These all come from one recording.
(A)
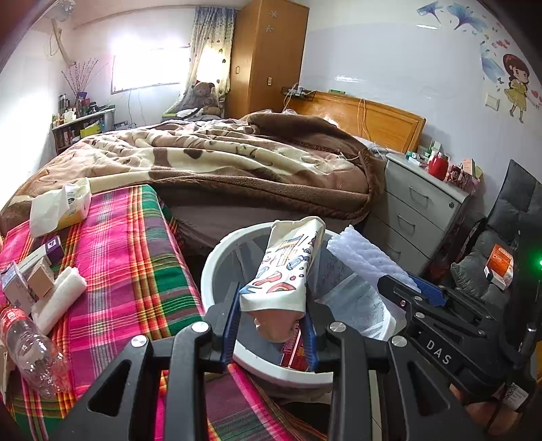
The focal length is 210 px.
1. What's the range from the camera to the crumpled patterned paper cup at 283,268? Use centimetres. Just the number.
11.2
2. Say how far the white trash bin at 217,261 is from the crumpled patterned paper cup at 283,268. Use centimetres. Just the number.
14.9
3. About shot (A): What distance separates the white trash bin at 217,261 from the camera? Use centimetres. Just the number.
24.3
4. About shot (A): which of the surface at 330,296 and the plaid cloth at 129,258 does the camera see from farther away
surface at 330,296
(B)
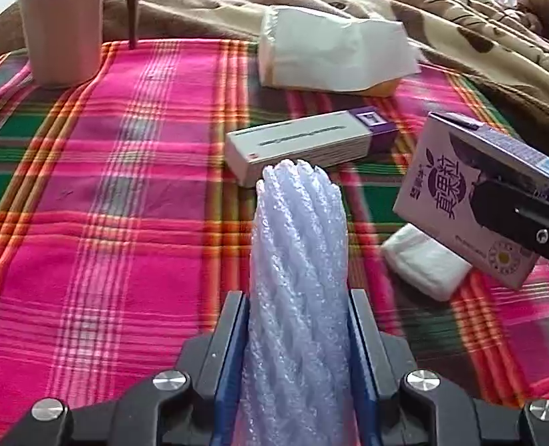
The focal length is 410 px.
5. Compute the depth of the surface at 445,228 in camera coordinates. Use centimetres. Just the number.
17.0
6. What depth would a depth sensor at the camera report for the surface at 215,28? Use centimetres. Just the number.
54.5
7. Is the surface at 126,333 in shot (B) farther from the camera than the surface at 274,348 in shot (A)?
no
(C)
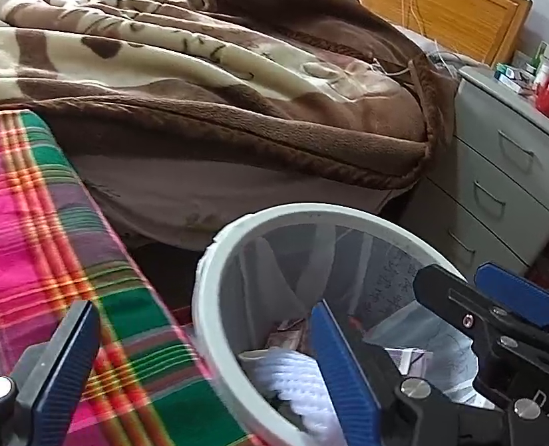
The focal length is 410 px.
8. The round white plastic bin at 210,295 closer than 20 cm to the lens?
no
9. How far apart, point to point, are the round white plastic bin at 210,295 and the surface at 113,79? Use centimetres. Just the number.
50.1
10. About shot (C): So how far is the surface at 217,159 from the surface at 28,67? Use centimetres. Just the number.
39.0
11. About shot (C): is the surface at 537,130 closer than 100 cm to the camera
yes
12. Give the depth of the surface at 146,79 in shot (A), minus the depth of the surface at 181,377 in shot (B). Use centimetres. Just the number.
156.6
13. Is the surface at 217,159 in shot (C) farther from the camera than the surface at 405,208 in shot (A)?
no
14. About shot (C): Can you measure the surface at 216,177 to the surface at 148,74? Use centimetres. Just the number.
22.3
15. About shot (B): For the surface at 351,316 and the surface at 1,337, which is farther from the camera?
surface at 1,337
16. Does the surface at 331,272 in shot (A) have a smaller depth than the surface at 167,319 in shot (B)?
no
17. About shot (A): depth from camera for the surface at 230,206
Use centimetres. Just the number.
53.5
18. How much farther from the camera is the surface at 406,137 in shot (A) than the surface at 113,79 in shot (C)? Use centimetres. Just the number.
32.1
